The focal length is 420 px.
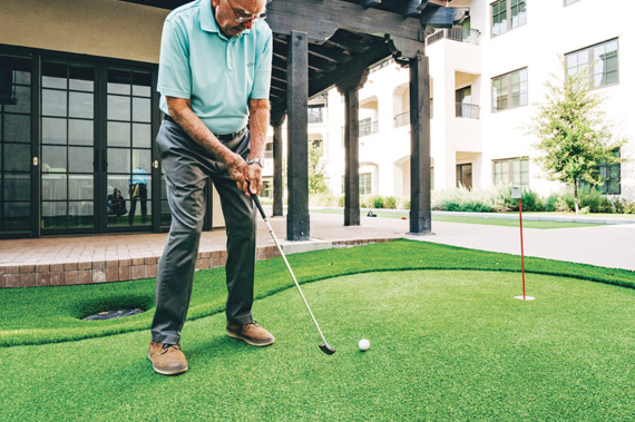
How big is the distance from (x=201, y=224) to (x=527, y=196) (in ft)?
43.5

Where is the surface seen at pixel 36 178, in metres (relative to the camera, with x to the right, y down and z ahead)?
(-3.66, -0.43, 5.30)

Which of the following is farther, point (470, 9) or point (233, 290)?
point (470, 9)

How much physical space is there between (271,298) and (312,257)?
68.5 inches

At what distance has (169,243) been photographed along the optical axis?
186 centimetres

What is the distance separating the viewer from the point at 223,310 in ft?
8.49

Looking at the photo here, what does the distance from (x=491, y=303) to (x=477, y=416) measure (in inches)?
54.9

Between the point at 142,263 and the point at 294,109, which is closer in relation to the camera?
the point at 142,263

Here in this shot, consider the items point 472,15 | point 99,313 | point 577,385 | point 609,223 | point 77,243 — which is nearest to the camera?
point 577,385

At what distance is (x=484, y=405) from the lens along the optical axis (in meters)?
1.45

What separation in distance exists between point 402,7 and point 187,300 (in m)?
5.23

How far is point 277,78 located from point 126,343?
6.85 metres

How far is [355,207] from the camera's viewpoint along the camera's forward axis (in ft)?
24.7

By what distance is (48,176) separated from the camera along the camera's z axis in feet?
18.0

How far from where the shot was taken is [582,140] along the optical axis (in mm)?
12045

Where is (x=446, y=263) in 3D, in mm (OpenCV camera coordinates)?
(1177, 472, 3911)

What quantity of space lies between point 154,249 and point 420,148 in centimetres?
385

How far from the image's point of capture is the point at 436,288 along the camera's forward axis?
3.03 metres

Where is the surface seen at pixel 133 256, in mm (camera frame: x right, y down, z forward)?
(-1681, 410, 3782)

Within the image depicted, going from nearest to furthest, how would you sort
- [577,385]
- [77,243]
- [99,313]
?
[577,385] < [99,313] < [77,243]

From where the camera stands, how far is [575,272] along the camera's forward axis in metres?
3.48

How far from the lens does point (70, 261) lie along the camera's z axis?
355cm

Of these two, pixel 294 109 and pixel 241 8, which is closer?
pixel 241 8
